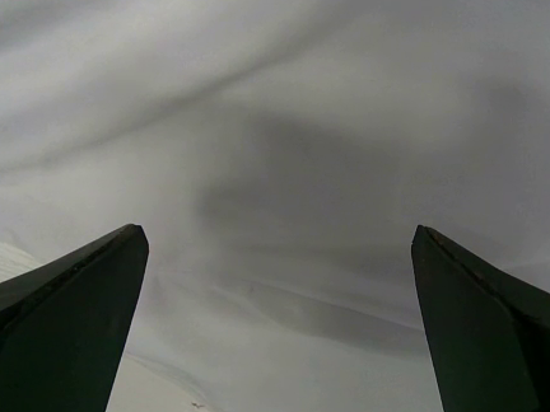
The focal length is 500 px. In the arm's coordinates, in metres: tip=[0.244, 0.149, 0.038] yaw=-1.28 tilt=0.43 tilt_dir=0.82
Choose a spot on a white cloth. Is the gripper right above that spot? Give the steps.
White cloth: pixel (278, 69)
Going straight down, the gripper lands at: (299, 190)
Gap right in the picture ≈ -0.007 m
Gap up in the picture ≈ 0.043 m
Picture right, in the arm's axes = (cos(yaw), sin(yaw)) = (cos(-1.28), sin(-1.28)) = (0.287, -0.958)
Picture up, in the arm's axes = (-sin(yaw), cos(yaw)) = (0.958, 0.287)
Move = gap right · picture right + gap up · picture up = -0.007 · (0.287, -0.958) + 0.043 · (0.958, 0.287) = (0.039, 0.019) m
New position = tip + move = (0.244, 0.149) + (0.039, 0.019) = (0.283, 0.168) m
Distance to move = √(0.039² + 0.019²) = 0.043 m
Lined up (within 0.02 m)? 0.043 ≥ 0.02, so no
